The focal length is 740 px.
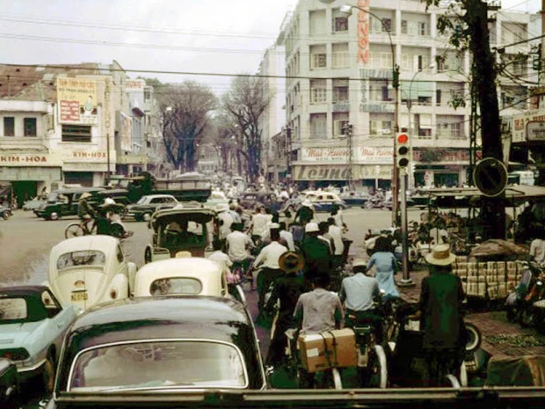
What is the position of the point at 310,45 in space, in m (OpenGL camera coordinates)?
(3.70, 15.39, -71.63)

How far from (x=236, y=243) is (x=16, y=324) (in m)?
6.59

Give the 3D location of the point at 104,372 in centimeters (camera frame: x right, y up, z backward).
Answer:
(-127, -127, -563)

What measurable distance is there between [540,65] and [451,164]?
44694 mm

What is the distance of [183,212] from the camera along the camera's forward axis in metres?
17.2

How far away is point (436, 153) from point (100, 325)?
219 ft

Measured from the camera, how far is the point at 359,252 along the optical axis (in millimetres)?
26436

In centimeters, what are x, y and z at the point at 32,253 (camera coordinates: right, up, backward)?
(-879, -181, -2746)

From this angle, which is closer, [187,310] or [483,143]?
[187,310]

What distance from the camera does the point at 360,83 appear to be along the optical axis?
69.4m

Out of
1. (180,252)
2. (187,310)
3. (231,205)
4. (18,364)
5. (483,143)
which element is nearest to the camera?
(187,310)

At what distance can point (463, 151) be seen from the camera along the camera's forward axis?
237 feet

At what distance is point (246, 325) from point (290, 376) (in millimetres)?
3730

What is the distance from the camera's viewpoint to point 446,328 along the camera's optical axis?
7.34m

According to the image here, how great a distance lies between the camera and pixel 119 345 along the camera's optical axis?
566cm

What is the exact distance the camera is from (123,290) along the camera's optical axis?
12.4m

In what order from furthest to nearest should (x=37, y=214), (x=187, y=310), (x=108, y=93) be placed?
1. (x=108, y=93)
2. (x=37, y=214)
3. (x=187, y=310)

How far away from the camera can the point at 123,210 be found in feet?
143

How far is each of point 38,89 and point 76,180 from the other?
8453 millimetres

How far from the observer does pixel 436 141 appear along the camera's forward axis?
71.0 meters

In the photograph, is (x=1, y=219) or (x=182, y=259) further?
(x=1, y=219)

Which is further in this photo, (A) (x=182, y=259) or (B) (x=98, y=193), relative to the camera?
(B) (x=98, y=193)

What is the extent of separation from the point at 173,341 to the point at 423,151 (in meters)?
66.4
